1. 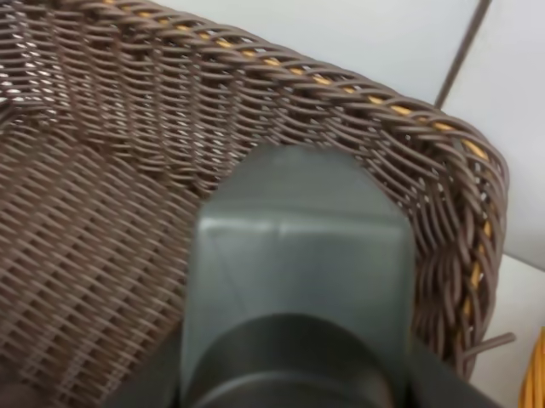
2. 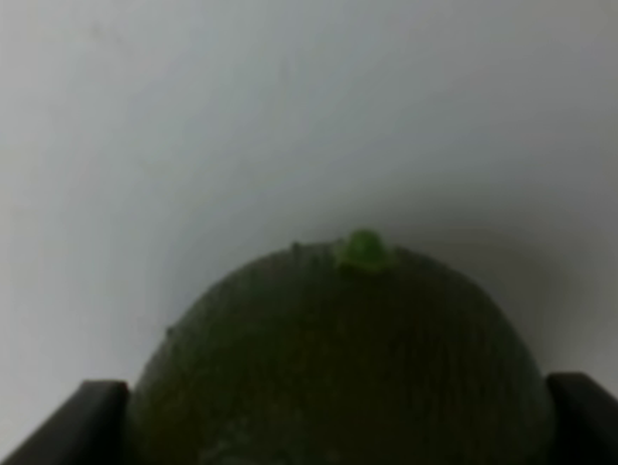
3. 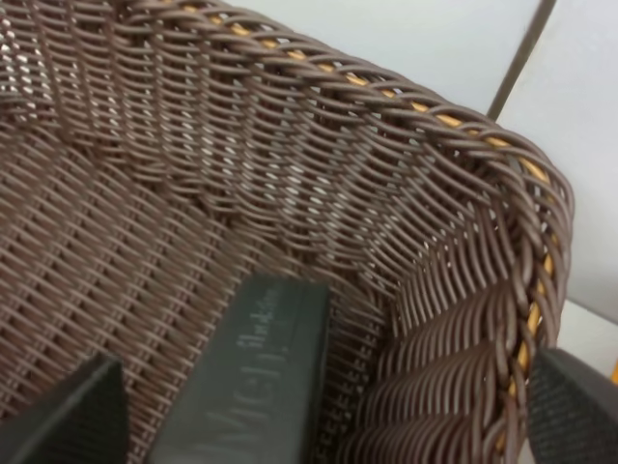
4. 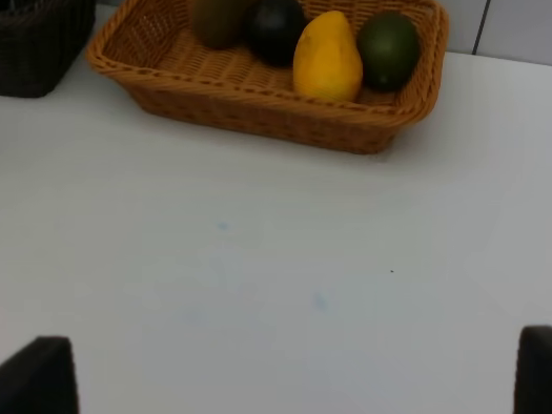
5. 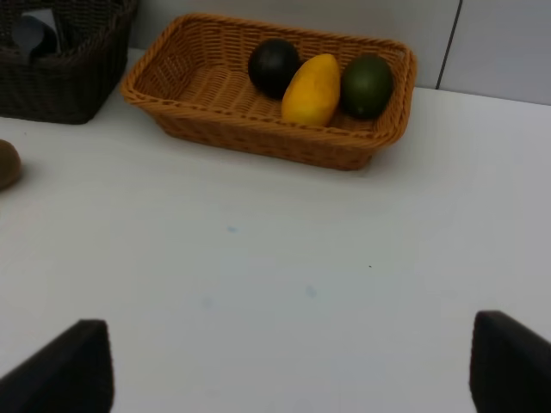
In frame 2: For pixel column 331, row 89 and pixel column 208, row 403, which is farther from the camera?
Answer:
pixel column 331, row 89
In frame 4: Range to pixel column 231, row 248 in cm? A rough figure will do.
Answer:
roughly 50 centimeters
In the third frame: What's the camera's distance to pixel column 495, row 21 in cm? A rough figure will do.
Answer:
roughly 27 centimeters
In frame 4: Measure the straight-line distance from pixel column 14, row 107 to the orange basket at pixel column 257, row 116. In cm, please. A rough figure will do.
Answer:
roughly 24 centimeters
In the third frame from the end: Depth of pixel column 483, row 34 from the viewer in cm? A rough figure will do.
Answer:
roughly 27 centimeters
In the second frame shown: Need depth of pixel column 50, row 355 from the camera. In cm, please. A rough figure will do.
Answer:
roughly 16 centimeters
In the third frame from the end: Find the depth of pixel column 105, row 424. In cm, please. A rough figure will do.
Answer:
roughly 9 centimeters
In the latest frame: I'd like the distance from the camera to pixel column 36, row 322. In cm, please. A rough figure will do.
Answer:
roughly 42 centimeters
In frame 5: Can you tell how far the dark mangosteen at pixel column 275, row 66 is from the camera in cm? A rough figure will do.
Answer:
roughly 60 centimeters
